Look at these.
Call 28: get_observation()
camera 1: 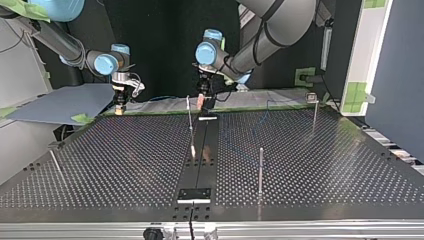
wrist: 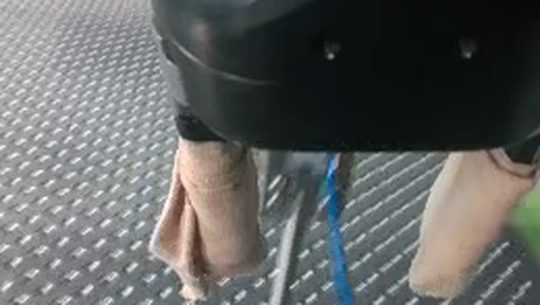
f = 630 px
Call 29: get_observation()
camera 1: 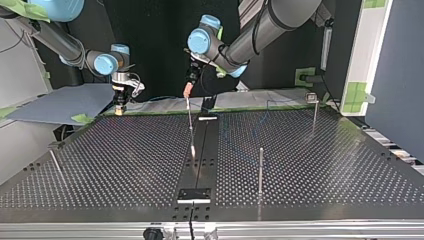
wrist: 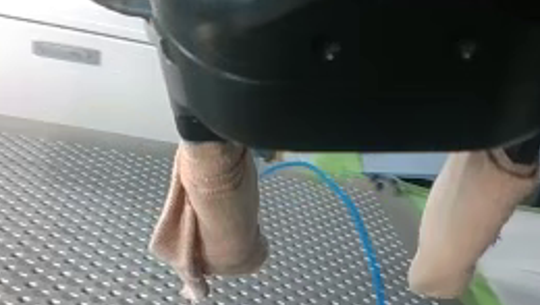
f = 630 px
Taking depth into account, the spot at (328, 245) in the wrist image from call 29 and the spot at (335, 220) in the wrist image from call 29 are 2.7 inches apart.
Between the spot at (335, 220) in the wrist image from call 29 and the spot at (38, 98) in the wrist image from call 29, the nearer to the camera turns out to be the spot at (335, 220) in the wrist image from call 29.
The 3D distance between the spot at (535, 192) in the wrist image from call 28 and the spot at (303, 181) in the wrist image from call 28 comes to 13.2 inches.
